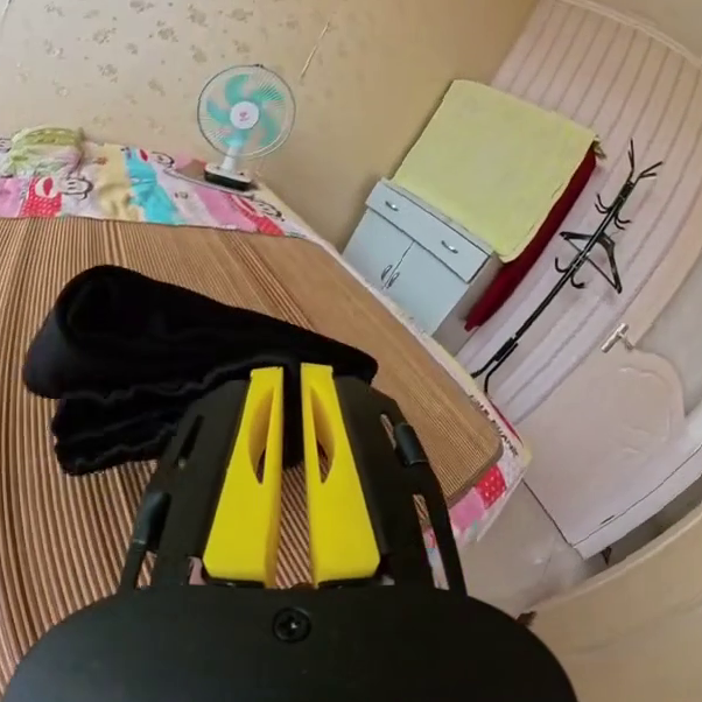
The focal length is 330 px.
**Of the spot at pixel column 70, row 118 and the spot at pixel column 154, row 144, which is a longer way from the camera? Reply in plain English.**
Of the spot at pixel column 70, row 118 and the spot at pixel column 154, row 144, the one with the larger depth is the spot at pixel column 154, row 144.

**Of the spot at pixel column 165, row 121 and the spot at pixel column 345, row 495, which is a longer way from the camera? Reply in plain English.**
Of the spot at pixel column 165, row 121 and the spot at pixel column 345, row 495, the one with the larger depth is the spot at pixel column 165, row 121.

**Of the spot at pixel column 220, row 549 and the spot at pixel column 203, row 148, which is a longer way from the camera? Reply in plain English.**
Of the spot at pixel column 220, row 549 and the spot at pixel column 203, row 148, the one with the larger depth is the spot at pixel column 203, row 148.

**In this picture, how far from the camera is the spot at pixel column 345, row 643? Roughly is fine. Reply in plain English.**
Looking through the camera, the spot at pixel column 345, row 643 is about 4 cm away.

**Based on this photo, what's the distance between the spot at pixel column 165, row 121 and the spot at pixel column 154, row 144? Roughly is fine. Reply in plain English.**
The 3D distance between the spot at pixel column 165, row 121 and the spot at pixel column 154, row 144 comes to 10 cm.

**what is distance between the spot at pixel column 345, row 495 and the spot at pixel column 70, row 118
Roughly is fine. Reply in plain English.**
Measured in 3D, the distance from the spot at pixel column 345, row 495 to the spot at pixel column 70, row 118 is 154 cm.

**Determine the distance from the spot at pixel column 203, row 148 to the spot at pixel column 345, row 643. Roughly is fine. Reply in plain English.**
Going straight from the spot at pixel column 203, row 148 to the spot at pixel column 345, row 643 covers 161 cm.

